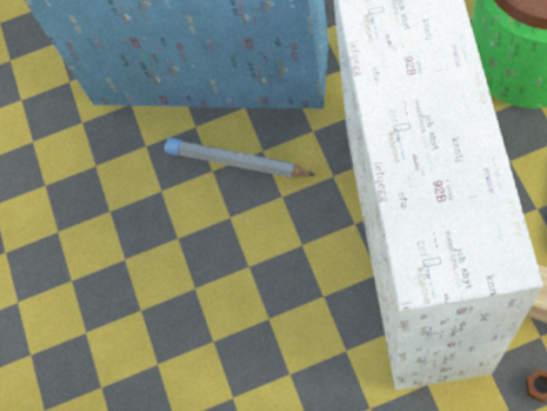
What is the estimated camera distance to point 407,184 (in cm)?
34.9

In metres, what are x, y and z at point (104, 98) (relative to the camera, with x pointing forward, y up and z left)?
(0.588, 0.076, 0.120)

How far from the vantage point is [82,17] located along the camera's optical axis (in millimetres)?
494

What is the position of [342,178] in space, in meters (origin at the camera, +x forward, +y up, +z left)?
(0.553, 0.018, -0.047)

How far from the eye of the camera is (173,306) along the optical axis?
53.5 cm

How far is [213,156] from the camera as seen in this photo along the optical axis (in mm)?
561

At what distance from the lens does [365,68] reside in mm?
373

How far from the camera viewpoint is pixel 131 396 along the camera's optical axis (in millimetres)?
517

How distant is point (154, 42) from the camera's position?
51.4 cm

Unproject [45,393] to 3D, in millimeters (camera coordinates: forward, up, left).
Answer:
(524, -116, 141)

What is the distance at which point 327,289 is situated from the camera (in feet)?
1.726

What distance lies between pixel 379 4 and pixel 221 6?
11.9 centimetres

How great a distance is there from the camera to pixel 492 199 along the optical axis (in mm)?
342
